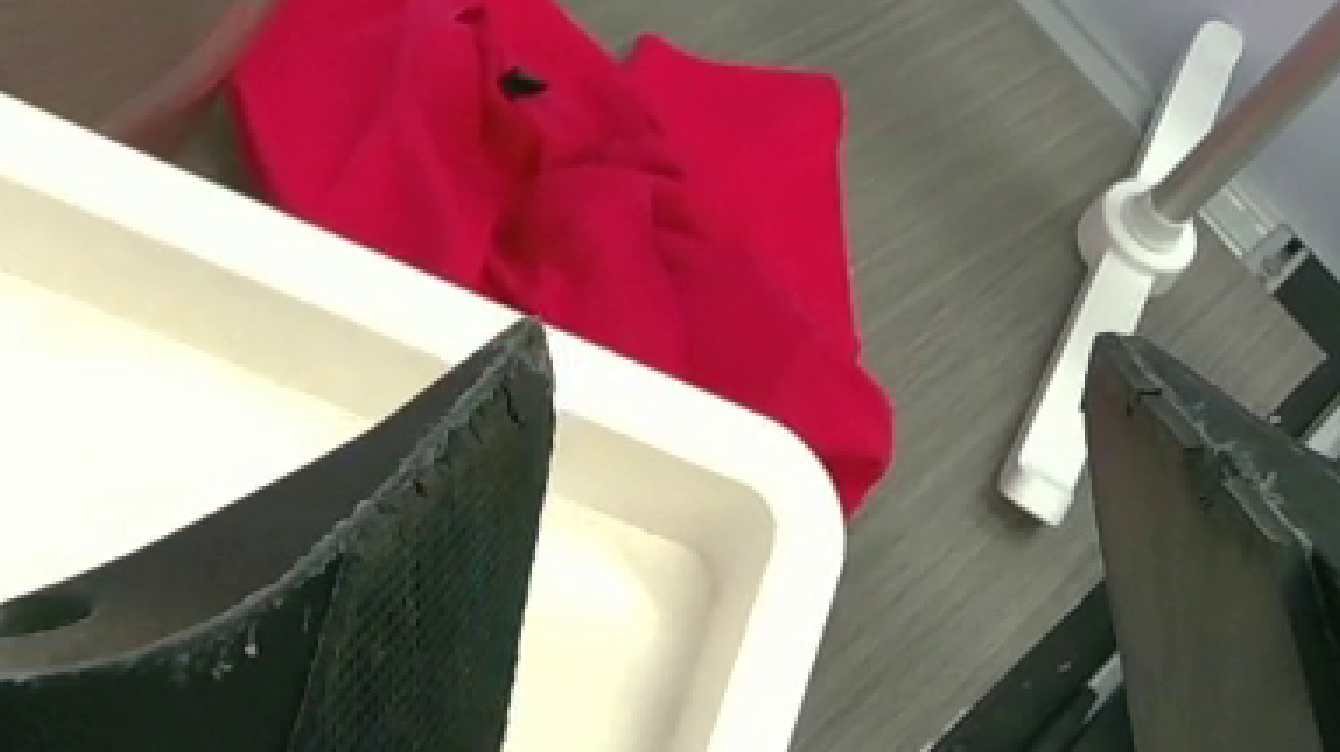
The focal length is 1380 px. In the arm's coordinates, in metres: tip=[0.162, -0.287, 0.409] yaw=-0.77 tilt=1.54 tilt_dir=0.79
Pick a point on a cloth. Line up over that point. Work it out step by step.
Cloth: at (645, 201)
Going straight down, the gripper lands at: (536, 747)
Offset right in the picture ~ 0.044 m
Offset up in the picture ~ 0.255 m
Picture right, in the arm's axes = (cos(yaw), sin(yaw)) = (cos(-0.77), sin(-0.77)) = (0.718, -0.696)
Picture up, in the arm's axes = (-sin(yaw), cos(yaw)) = (0.696, 0.718)
Move = offset right * picture right + offset up * picture up = 0.044 * (0.718, -0.696) + 0.255 * (0.696, 0.718) = (0.209, 0.152) m
Target = tip + move = (0.162, -0.287) + (0.209, 0.152) = (0.371, -0.135) m
Length of the move = sqrt(0.209**2 + 0.152**2) = 0.258 m
Lined up before moving (within 0.02 m)? 0.258 >= 0.02, so no
